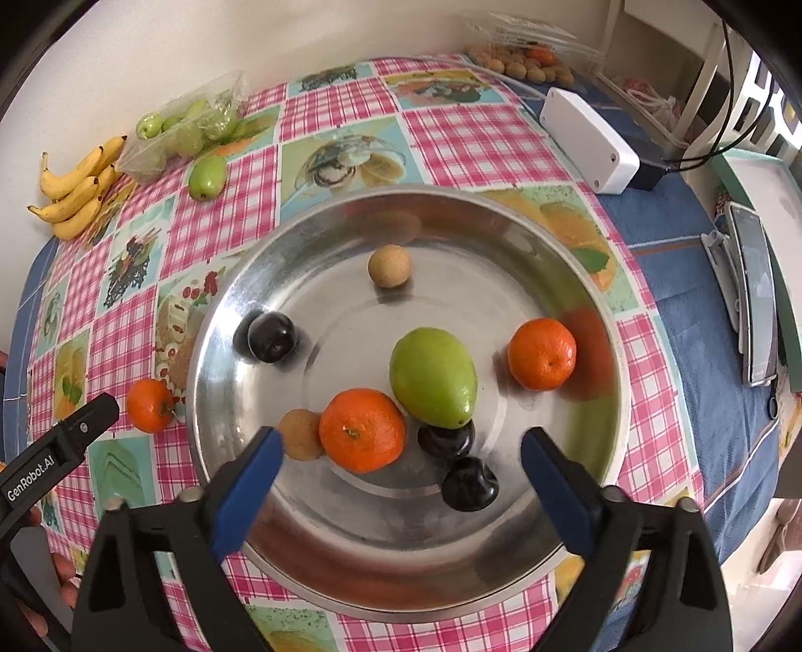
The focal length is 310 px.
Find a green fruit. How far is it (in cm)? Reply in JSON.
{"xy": [432, 374], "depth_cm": 12.6}
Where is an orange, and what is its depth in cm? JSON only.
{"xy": [363, 431], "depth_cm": 12.6}
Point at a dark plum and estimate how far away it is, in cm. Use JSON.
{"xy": [469, 487], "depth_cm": 12.7}
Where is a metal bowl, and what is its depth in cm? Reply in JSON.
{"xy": [374, 546], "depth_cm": 13.8}
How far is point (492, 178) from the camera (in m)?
0.21
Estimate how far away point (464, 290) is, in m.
0.18
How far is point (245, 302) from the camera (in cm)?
16.5
